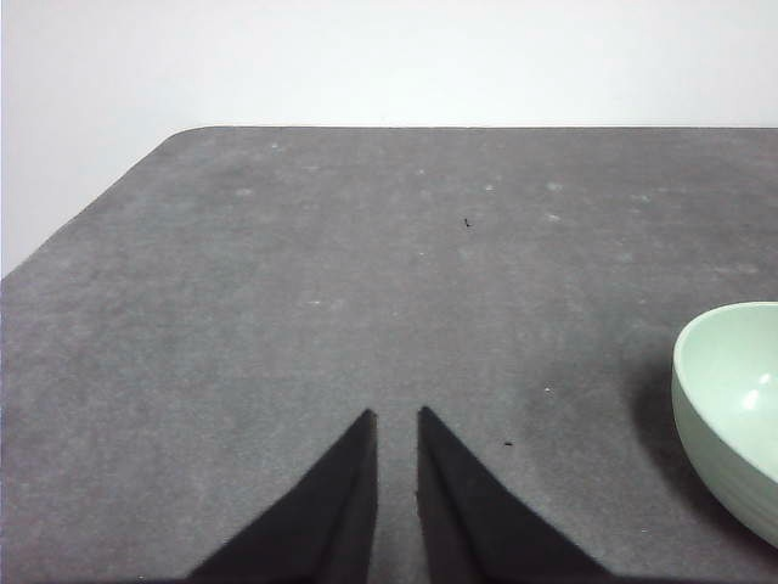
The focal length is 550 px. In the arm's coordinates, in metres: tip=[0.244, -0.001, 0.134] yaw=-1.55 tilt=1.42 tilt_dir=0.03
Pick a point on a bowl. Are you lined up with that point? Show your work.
Bowl: at (734, 408)
Spot straight below the gripper: below the picture
Offset right in the picture ~ 0.158 m
Offset up in the picture ~ 0.113 m
Picture right, in the arm's axes = (cos(yaw), sin(yaw)) = (cos(-1.55), sin(-1.55)) = (0.021, -1.000)
Picture up, in the arm's axes = (-sin(yaw), cos(yaw)) = (1.000, 0.021)
Move = offset right * picture right + offset up * picture up = 0.158 * (0.021, -1.000) + 0.113 * (1.000, 0.021) = (0.116, -0.156) m
Goal = tip + move = (0.244, -0.001) + (0.116, -0.156) = (0.360, -0.157) m
Length of the move = sqrt(0.116**2 + (-0.156)**2) = 0.194 m
Lined up (within 0.02 m)? 0.194 >= 0.02, so no
